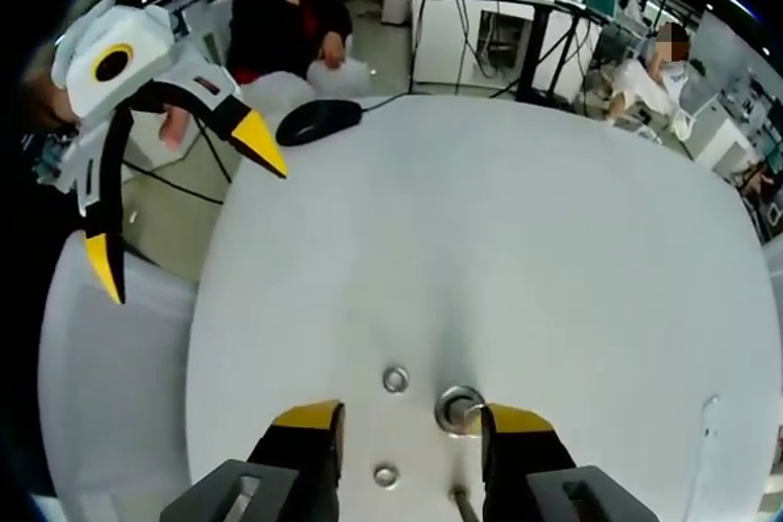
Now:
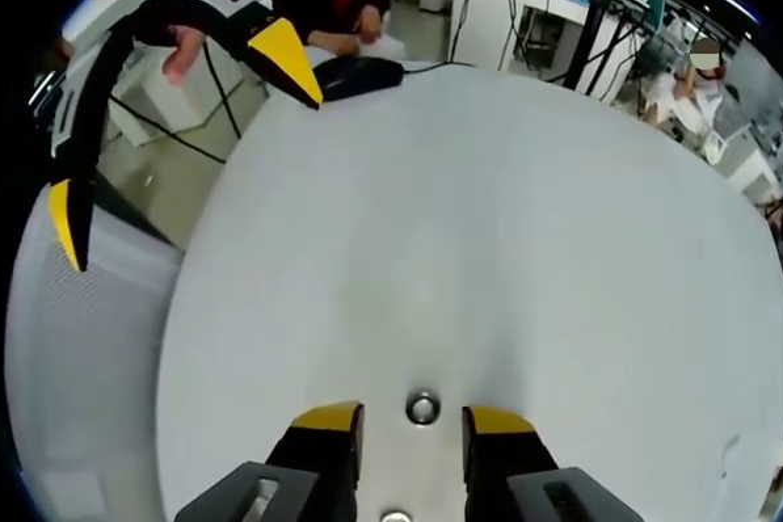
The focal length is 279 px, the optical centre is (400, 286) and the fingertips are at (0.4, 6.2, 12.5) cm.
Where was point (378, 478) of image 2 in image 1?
[369, 440]
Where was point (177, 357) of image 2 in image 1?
[202, 369]
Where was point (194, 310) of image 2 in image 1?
[214, 329]
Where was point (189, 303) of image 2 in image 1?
[206, 326]
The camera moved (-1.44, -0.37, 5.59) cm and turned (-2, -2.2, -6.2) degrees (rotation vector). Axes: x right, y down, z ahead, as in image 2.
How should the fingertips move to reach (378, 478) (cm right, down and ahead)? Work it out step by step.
In image 1: (369, 440)
Lens distortion: too large to triangulate
Estimated depth ≈ 13.1 cm
Right of the camera ≈ -1.3 cm
Down from the camera ≈ 10.8 cm
Offset = (right, down, depth) − fingertips = (-1.3, 10.8, 13.1) − (0.4, 6.2, 12.5) = (-1.7, 4.6, 0.6) cm
Is that point where the fingertips would close? no
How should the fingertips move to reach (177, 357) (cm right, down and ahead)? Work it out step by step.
In image 1: (202, 369)
Lens distortion: too large to triangulate
Estimated depth ≈ 15.8 cm
Right of the camera ≈ -17.1 cm
Down from the camera ≈ 5.4 cm
Offset = (right, down, depth) − fingertips = (-17.1, 5.4, 15.8) − (0.4, 6.2, 12.5) = (-17.5, -0.8, 3.3) cm
Is that point where the fingertips would close? no
